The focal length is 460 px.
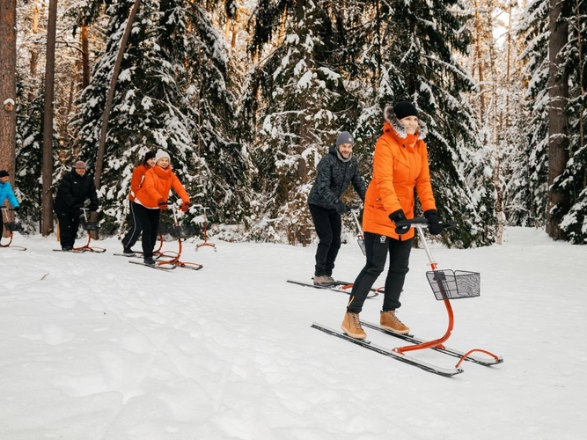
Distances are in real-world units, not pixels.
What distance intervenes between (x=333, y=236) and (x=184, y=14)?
12469 millimetres

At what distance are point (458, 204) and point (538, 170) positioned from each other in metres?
6.70

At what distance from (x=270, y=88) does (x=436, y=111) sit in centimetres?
528

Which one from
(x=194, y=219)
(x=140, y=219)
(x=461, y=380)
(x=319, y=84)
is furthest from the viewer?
(x=194, y=219)

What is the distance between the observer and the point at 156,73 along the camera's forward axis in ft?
51.7

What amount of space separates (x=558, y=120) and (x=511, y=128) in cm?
1753

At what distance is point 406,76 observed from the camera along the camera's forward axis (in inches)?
507

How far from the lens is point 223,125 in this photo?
18029 mm

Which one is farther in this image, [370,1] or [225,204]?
[225,204]

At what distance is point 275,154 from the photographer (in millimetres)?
13581

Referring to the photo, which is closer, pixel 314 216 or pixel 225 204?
pixel 314 216

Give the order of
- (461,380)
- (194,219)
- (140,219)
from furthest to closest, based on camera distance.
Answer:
1. (194,219)
2. (140,219)
3. (461,380)

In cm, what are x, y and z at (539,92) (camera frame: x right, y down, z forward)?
(920, -476, 1706)

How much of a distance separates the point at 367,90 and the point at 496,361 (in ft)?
40.5

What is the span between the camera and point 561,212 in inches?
566

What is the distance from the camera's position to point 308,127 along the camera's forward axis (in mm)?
13388

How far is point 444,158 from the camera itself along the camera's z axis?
1309 centimetres

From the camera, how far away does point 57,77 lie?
29.3 meters

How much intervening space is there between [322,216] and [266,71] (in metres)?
8.96

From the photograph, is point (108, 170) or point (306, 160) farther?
point (108, 170)

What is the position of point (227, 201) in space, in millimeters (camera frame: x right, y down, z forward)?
(-2569, -705, 17810)

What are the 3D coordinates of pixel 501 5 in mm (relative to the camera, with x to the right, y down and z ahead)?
(7303, -7536, 16026)

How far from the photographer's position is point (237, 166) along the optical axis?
1843 centimetres
